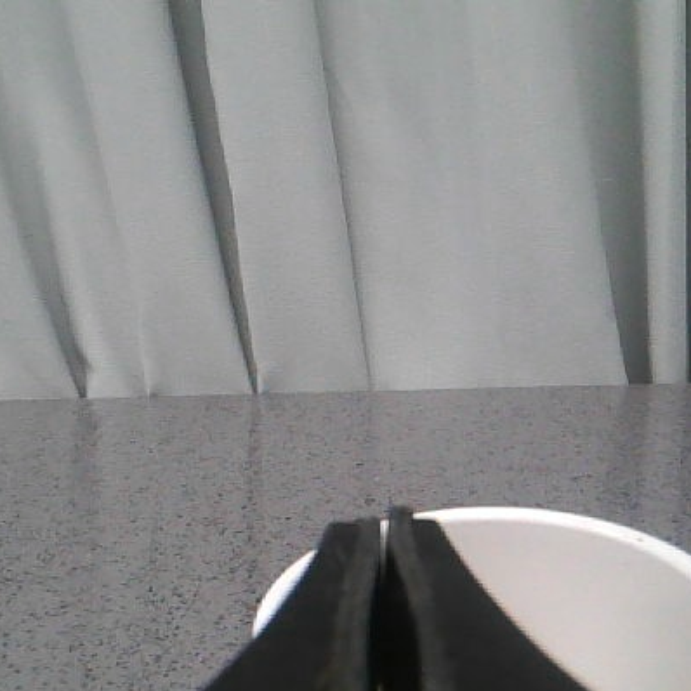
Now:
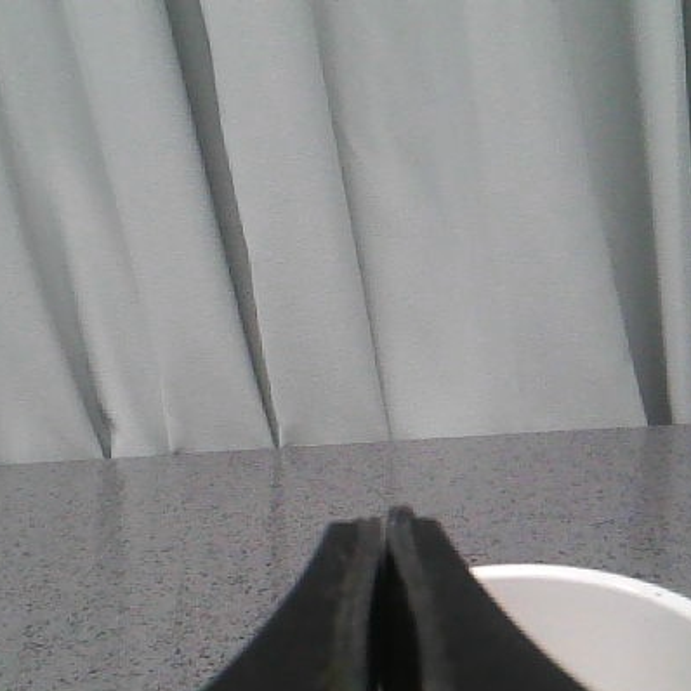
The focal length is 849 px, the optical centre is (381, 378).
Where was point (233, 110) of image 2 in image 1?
[220, 43]
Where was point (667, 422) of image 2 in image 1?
[647, 380]
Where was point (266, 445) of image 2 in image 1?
[244, 390]
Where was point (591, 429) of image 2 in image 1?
[571, 386]
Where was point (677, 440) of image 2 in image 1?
[656, 399]
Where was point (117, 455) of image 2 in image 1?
[92, 395]
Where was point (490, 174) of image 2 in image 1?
[482, 122]
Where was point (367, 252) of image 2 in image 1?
[353, 198]
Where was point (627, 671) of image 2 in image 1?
[604, 614]
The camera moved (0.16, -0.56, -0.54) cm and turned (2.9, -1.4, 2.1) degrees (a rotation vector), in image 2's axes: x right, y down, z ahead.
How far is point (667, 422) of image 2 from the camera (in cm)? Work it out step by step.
Same point in image 1: (647, 380)
Lens distortion: small
Without the rotation = (647, 380) rotated by (-2.9, 1.4, -2.1) degrees = (671, 413)
Shift in y = 413 − 422 = -9 px, too small to triangulate
Depth by eye ≈ 64.4 cm
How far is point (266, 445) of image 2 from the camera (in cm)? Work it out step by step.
Same point in image 1: (244, 390)
Lens distortion: small
Without the rotation = (244, 390) rotated by (-2.9, 1.4, -2.1) degrees = (266, 438)
Shift in y = 438 − 445 = -7 px, too small to triangulate
Depth by eye ≈ 66.6 cm
